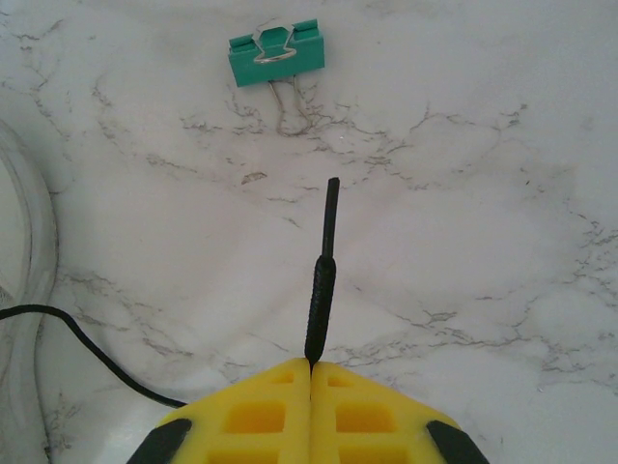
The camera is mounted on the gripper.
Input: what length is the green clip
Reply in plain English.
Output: Estimated 5.0 centimeters.
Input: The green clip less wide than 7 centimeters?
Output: Yes.
